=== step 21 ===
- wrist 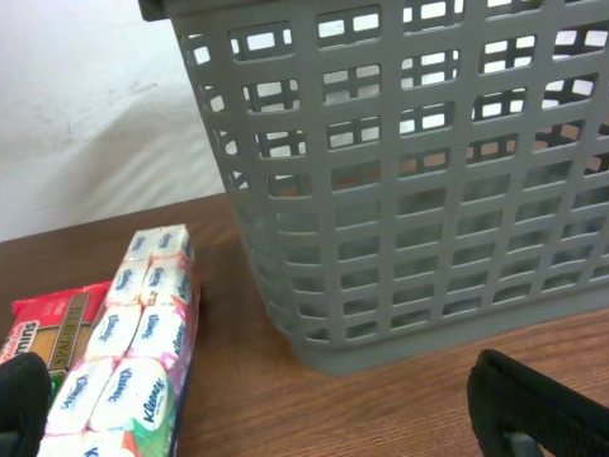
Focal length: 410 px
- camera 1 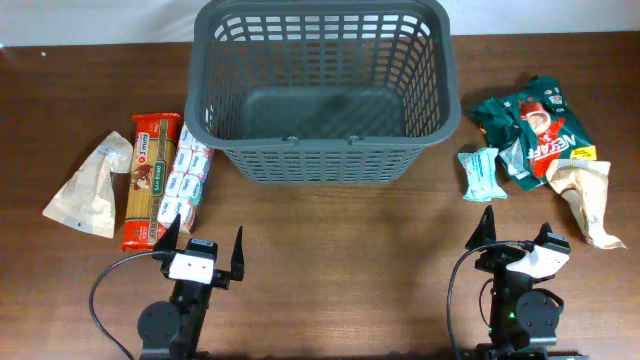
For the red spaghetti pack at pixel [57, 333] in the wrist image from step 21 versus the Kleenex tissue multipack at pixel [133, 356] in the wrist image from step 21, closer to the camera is the Kleenex tissue multipack.
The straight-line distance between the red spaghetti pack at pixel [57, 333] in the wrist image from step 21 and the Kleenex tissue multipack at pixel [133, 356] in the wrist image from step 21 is 5.1 inches.
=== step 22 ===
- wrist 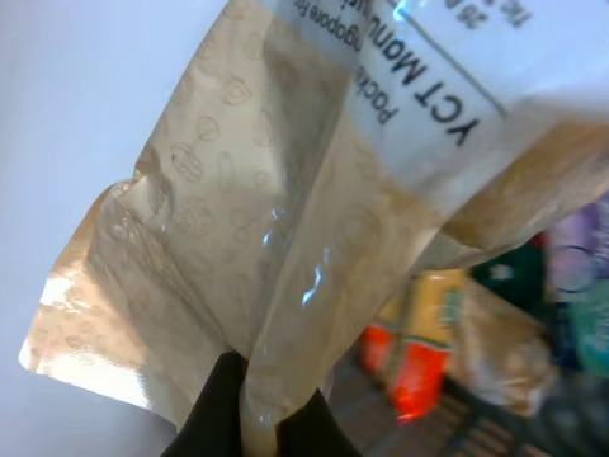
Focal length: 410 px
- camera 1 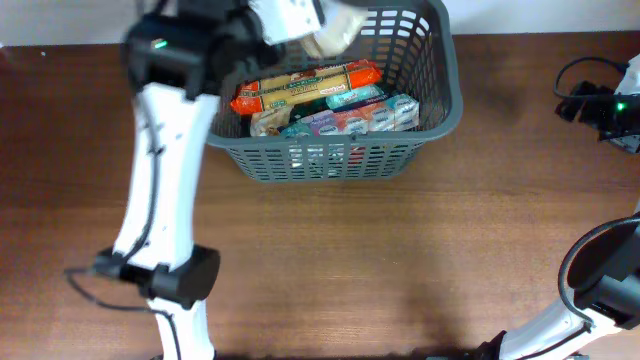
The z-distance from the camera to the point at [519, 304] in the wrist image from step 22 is 12.6 inches.
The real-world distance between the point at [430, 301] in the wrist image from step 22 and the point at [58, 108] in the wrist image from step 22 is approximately 12.8 inches.
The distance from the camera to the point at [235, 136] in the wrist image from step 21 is 7.5 inches.
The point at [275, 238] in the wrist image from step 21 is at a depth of 9.1 inches.
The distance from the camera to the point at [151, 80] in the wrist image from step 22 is 13.6 inches.
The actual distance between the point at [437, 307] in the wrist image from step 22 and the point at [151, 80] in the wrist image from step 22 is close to 12.0 inches.
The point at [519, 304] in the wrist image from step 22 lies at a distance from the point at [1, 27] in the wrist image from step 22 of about 16.2 inches.
